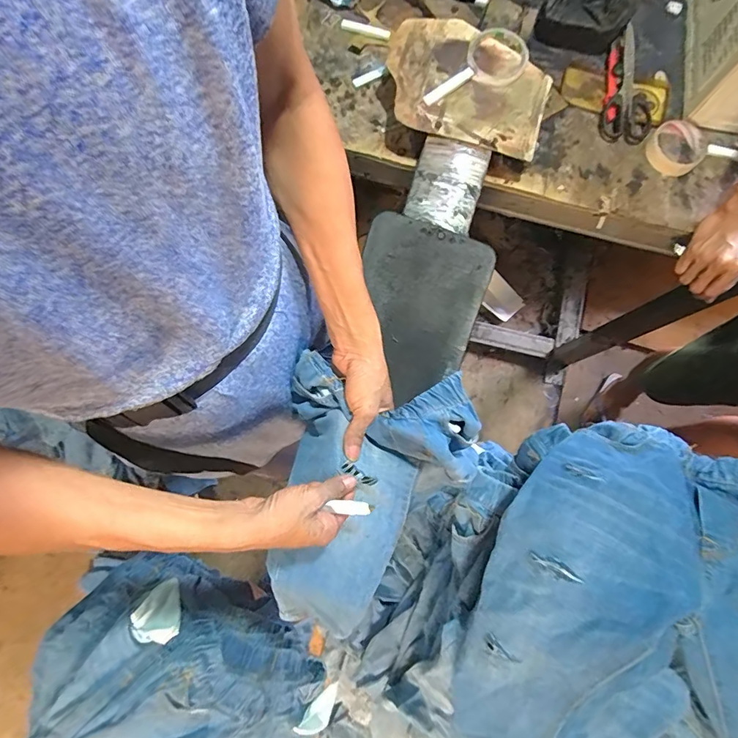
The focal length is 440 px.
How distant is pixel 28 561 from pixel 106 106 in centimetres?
176.9

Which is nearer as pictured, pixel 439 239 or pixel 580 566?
pixel 580 566

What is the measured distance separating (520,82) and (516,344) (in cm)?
89.1

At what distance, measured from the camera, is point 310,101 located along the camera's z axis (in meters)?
0.378

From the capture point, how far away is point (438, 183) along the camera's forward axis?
2.009 ft

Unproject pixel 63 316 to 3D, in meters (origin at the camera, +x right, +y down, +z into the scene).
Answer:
(-0.171, -0.029, 0.248)

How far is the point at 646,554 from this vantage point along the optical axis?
0.466 m

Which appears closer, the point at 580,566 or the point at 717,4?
the point at 580,566

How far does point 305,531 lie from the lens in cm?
44.0

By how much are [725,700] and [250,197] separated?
648mm

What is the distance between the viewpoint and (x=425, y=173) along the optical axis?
618 millimetres

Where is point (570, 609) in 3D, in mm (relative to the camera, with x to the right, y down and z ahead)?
(219, 261, 479)

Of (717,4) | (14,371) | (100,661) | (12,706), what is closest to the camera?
(14,371)

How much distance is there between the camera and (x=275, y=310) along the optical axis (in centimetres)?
42.9

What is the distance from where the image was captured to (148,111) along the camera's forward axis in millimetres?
204

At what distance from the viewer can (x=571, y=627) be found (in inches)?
18.75

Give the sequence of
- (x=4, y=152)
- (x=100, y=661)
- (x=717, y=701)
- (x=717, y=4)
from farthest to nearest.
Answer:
(x=100, y=661) > (x=717, y=4) > (x=717, y=701) > (x=4, y=152)

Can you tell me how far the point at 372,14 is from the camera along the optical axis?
2.412 feet

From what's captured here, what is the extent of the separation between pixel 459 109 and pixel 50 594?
175.8cm

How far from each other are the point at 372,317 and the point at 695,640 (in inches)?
18.00

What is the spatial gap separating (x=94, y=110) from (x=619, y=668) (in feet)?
2.010

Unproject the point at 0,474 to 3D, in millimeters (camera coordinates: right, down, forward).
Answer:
(-286, 82, 342)

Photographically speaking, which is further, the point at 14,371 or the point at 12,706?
the point at 12,706
